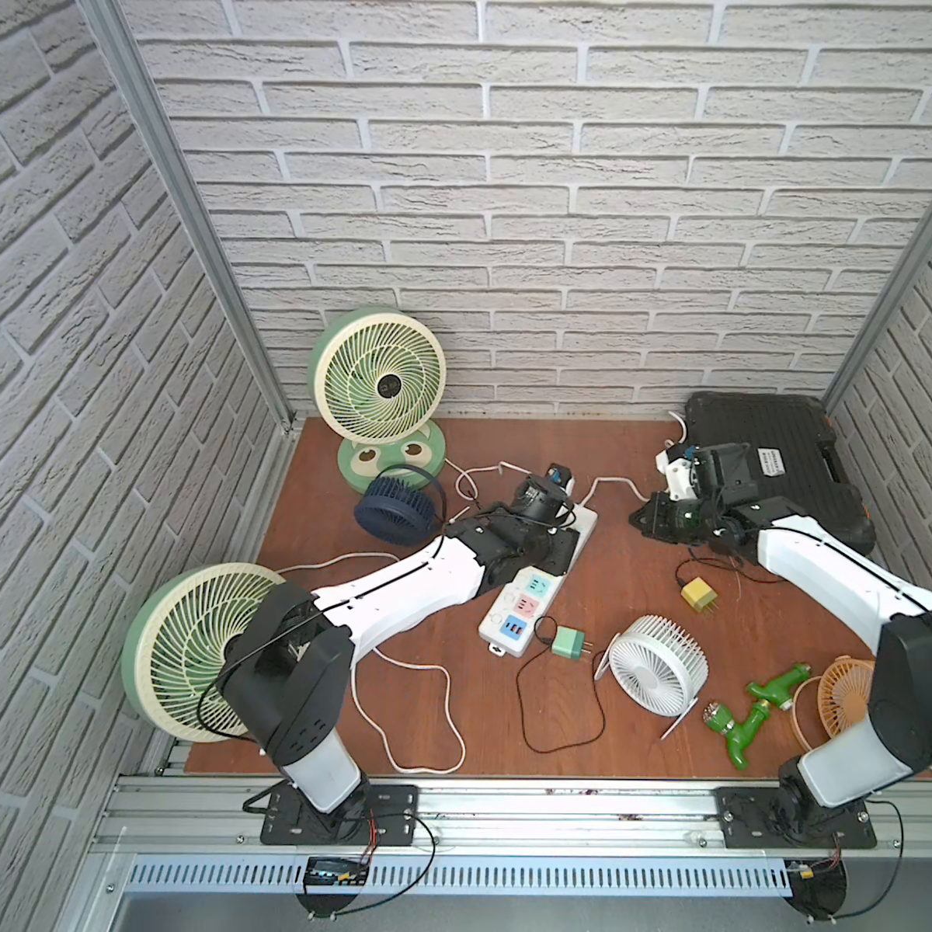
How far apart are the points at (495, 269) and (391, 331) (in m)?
0.226
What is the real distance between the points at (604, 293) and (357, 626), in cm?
77.9
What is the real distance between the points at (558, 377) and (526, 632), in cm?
54.4
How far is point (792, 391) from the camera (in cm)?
122.1
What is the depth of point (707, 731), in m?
0.825
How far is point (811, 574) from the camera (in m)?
0.570
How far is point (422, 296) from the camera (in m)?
1.039
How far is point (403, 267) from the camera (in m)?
0.993
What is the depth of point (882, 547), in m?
1.064
